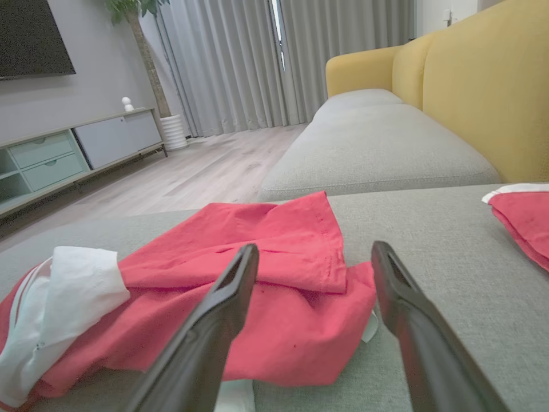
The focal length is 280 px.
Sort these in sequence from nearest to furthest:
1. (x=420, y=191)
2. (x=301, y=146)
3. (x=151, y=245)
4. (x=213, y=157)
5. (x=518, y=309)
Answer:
(x=518, y=309), (x=151, y=245), (x=420, y=191), (x=301, y=146), (x=213, y=157)

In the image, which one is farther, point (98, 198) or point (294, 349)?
point (98, 198)

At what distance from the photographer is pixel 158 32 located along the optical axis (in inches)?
146.94

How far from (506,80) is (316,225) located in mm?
622

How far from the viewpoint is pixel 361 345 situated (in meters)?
0.188

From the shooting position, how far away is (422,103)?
1437 millimetres

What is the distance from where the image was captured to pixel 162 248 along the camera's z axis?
0.967 feet

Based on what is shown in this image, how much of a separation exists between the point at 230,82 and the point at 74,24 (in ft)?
5.231

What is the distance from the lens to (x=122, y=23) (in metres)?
3.206

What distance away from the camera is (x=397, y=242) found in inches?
11.18

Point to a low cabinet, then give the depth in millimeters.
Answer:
(47,154), 2052 millimeters

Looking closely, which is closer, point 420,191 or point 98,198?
point 420,191

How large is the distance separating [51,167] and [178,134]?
1.506 m

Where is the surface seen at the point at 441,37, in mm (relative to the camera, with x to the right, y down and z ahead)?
(681, -692, 1110)

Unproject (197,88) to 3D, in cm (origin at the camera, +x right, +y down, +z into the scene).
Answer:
(-97.4, -150.7, 390.1)

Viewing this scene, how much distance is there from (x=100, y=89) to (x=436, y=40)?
9.453 feet

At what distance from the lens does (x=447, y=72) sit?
0.976m

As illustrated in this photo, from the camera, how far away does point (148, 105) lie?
11.350 feet
